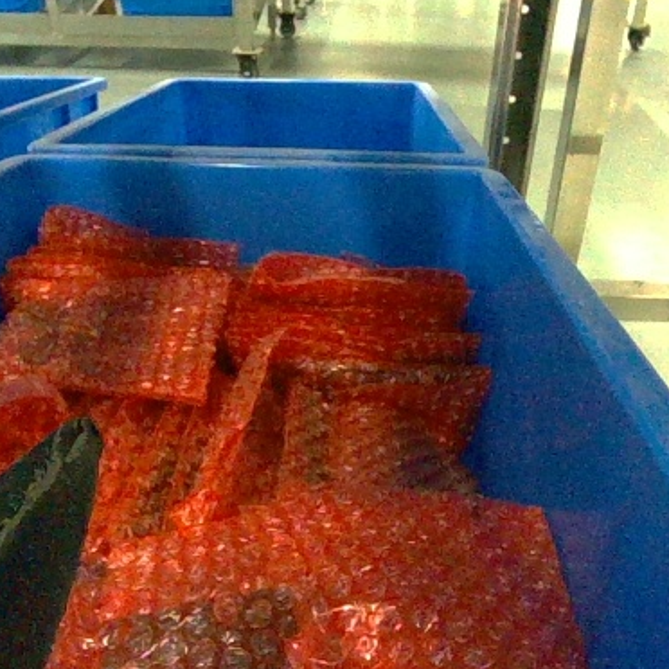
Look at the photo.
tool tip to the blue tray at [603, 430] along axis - 101 mm.
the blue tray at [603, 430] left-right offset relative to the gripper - Right: 80 mm.
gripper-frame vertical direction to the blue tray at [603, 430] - Down.
